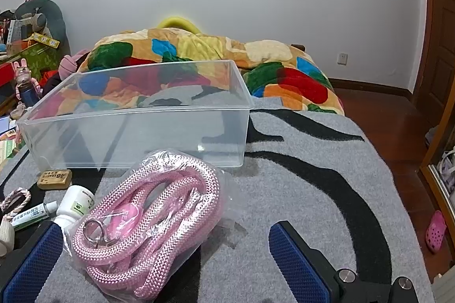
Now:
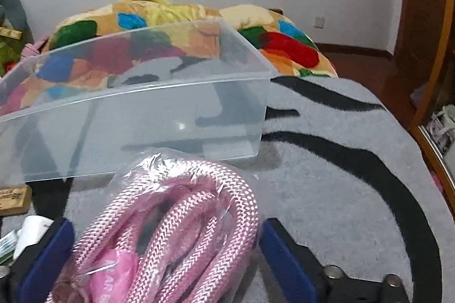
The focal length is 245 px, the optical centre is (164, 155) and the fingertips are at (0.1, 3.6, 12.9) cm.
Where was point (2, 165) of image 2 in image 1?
[49, 153]
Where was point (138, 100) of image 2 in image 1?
[160, 118]
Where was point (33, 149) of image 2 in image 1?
[74, 145]
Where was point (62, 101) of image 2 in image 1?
[99, 112]
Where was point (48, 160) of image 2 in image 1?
[86, 154]
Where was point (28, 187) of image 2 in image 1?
[70, 171]
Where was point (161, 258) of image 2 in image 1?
[156, 214]
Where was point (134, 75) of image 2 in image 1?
[161, 98]
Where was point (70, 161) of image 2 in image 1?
[104, 156]
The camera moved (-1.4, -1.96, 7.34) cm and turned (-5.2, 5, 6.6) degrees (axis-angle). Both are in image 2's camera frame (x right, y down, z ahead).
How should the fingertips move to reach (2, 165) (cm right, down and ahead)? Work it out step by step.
In image 1: (49, 153)
Lens distortion: too large to triangulate
Estimated depth ≈ 18.2 cm
Right of the camera ≈ -14.4 cm
Down from the camera ≈ 0.8 cm
From the fingertips = (right, down, depth) - fingertips = (-14.4, 0.8, 18.2) - (0.1, 3.6, 12.9) = (-14.5, -2.8, 5.3) cm
If I closed now, would that point be between the fingertips? no
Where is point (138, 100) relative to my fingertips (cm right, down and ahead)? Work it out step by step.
In image 1: (160, 118)
Lens distortion: small
Without the rotation = (160, 118) rotated by (5.2, -5, -6.6) degrees = (133, 97)
Shift in x = 133 - 138 = -5 px, too small to triangulate
Estimated depth ≈ 14.5 cm
Right of the camera ≈ -1.6 cm
Down from the camera ≈ -3.4 cm
From the fingertips = (right, down, depth) - fingertips = (-1.6, -3.4, 14.5) - (0.1, 3.6, 12.9) = (-1.7, -7.0, 1.6) cm
If I closed now, would that point be between the fingertips? no
